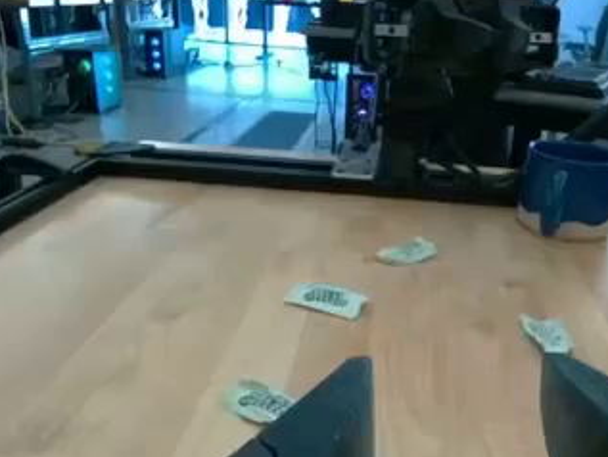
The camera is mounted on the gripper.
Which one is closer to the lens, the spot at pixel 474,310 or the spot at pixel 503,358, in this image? The spot at pixel 503,358.
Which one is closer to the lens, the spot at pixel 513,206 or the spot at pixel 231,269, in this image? The spot at pixel 231,269.
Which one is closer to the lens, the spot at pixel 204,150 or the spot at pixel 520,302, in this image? The spot at pixel 520,302.
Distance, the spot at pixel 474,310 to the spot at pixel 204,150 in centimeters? 47.8 cm.
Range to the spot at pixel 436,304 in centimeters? 48.5 cm.
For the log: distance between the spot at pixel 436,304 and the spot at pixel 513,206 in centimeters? 28.8 cm.
